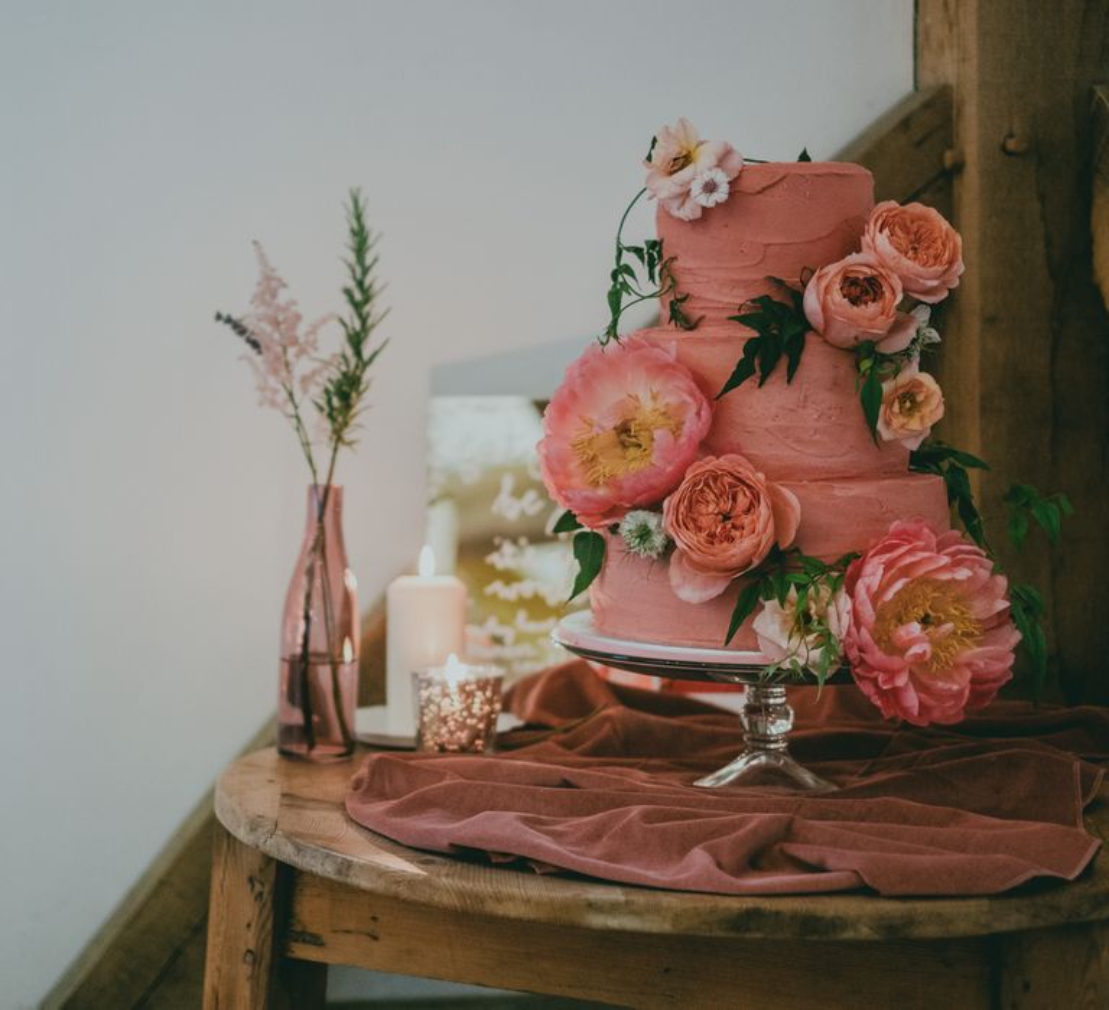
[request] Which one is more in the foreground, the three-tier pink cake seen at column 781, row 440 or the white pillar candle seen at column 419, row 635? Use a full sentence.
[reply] The three-tier pink cake seen at column 781, row 440 and the white pillar candle seen at column 419, row 635 differ in depth, and the closer of them is the three-tier pink cake.
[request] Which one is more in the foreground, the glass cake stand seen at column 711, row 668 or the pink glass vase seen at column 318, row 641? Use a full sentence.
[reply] The glass cake stand seen at column 711, row 668 and the pink glass vase seen at column 318, row 641 differ in depth, and the closer of them is the glass cake stand.
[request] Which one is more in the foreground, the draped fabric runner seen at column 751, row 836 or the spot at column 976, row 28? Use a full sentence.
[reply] The draped fabric runner seen at column 751, row 836 and the spot at column 976, row 28 differ in depth, and the closer of them is the draped fabric runner seen at column 751, row 836.
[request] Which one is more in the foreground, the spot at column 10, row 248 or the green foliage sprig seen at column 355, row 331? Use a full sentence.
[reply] The spot at column 10, row 248 and the green foliage sprig seen at column 355, row 331 differ in depth, and the closer of them is the green foliage sprig seen at column 355, row 331.
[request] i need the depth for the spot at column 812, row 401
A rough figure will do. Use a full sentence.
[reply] The spot at column 812, row 401 has a depth from the camera of 150 centimeters.
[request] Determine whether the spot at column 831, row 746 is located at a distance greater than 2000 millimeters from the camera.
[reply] No
